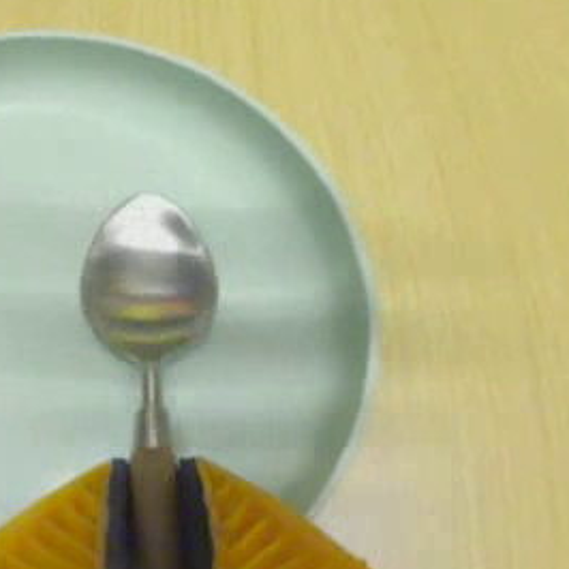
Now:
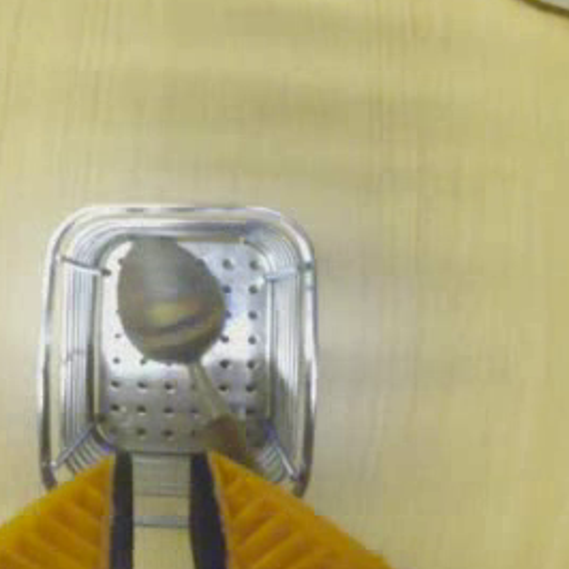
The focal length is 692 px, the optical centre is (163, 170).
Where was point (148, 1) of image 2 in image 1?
[539, 11]
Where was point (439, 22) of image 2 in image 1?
out of view
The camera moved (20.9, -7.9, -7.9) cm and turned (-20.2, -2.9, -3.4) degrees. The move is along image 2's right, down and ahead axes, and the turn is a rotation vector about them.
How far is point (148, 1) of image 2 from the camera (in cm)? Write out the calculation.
Match in image 1: (539, 11)
Lens distortion: too large to triangulate
Depth by eye: about 31.2 cm
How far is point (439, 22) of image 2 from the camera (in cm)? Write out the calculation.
Match in image 1: out of view, so can't triangulate
Depth by eye: about 30.4 cm
